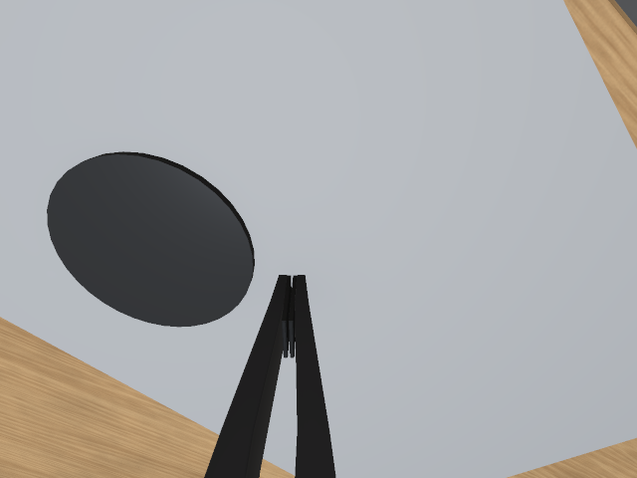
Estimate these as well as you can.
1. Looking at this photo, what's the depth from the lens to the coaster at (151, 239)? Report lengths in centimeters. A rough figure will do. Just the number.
14
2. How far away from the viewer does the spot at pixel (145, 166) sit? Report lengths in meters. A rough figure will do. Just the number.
0.13
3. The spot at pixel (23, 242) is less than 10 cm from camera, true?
No.
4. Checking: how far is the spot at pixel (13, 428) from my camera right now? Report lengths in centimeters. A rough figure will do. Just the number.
25
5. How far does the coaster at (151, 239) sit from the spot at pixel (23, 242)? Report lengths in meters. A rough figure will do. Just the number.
0.07
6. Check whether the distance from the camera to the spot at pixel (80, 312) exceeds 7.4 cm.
Yes.
